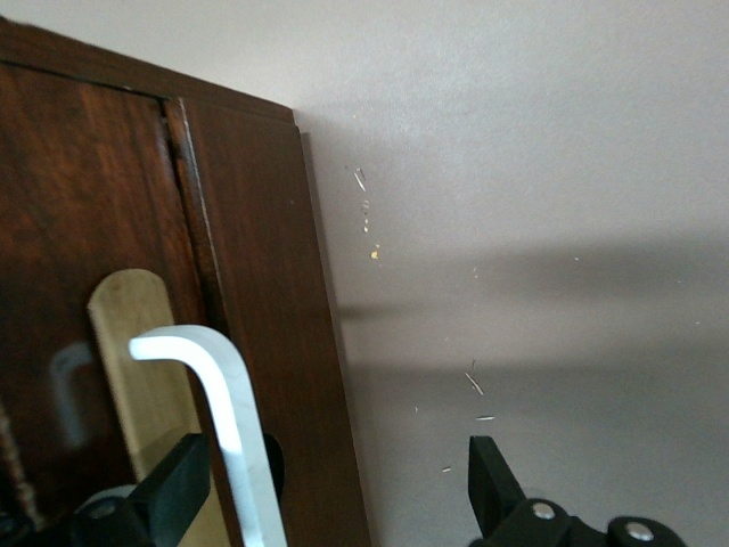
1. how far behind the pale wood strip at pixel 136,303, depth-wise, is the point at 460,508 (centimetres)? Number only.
15.6
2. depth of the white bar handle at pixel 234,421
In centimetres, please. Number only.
13.4
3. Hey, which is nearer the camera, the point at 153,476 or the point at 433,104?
point at 153,476
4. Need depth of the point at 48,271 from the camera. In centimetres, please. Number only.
12.2
